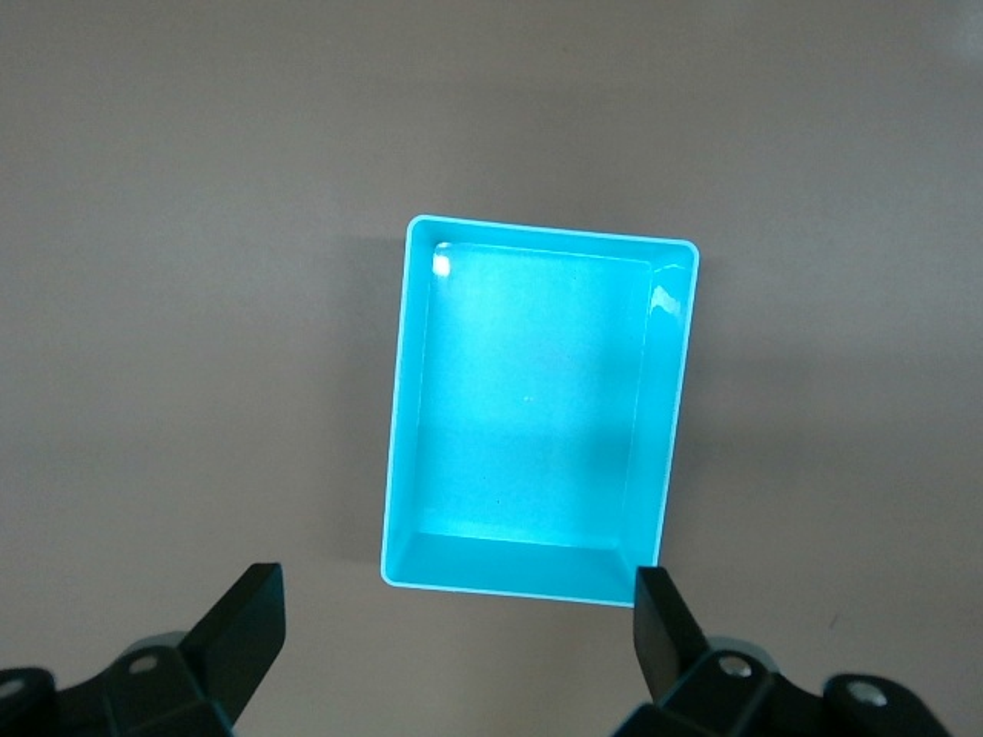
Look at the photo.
The camera depth at the container at column 522, row 415 is 61 cm.
With the gripper as reference, the container at column 522, row 415 sits to the right.
